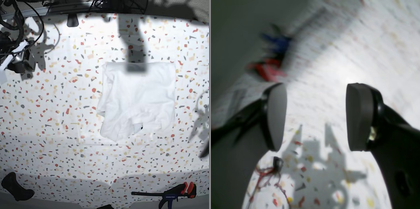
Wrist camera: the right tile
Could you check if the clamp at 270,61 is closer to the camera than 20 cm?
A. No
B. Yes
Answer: A
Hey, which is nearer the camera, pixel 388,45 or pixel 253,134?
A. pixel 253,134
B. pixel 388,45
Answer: A
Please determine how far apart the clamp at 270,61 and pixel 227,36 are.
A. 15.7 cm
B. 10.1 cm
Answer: A
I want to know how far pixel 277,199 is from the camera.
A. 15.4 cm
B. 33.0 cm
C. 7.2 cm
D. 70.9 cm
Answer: B
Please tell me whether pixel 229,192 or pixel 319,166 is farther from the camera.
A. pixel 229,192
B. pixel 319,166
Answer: B
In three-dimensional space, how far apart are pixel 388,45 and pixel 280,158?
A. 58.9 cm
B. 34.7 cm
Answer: B
